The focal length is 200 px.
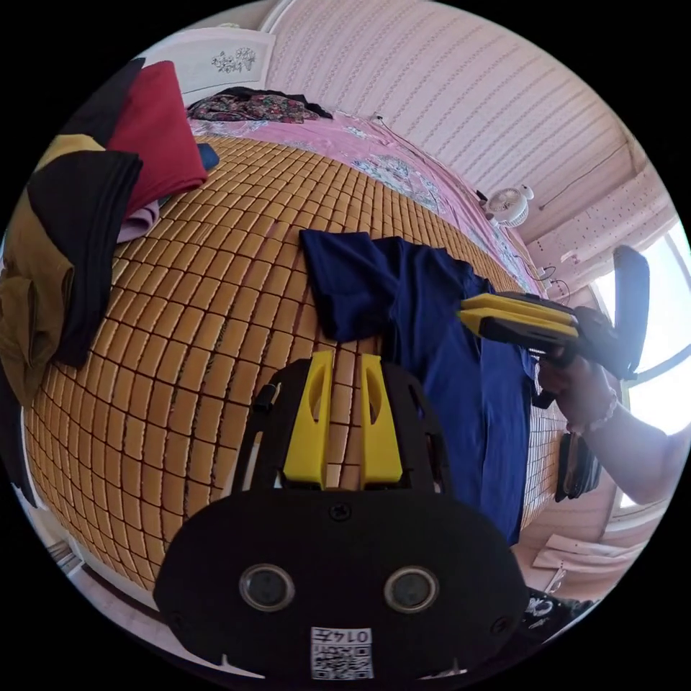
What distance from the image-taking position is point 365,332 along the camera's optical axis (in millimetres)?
247

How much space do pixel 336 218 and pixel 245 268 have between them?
18.5 cm

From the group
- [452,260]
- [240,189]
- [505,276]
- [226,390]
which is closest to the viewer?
[226,390]

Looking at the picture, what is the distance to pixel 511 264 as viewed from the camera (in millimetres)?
722

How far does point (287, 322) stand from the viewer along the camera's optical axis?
0.698 feet

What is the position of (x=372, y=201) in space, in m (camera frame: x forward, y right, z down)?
(0.377, 0.050, -0.337)

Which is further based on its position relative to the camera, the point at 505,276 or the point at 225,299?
the point at 505,276

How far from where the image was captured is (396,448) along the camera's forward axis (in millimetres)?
69

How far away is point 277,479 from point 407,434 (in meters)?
0.050

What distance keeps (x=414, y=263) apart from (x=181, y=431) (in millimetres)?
401

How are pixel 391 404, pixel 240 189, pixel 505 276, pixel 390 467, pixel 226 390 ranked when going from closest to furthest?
pixel 390 467
pixel 391 404
pixel 226 390
pixel 240 189
pixel 505 276

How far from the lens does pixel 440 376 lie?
0.282 metres

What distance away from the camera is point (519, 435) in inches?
13.51

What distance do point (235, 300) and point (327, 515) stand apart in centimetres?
21.6

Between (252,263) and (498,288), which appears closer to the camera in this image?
(252,263)

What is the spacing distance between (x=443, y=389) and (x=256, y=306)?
27.3cm

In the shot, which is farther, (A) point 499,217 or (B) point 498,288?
(A) point 499,217

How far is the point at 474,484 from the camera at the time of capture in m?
0.257

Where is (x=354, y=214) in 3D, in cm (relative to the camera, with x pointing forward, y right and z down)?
(32.4, 0.8, -25.7)

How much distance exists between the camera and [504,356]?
1.279 ft

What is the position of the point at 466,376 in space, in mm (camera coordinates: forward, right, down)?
(308, 196, 41)

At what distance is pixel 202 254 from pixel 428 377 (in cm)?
33.4

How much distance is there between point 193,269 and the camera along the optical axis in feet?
0.594
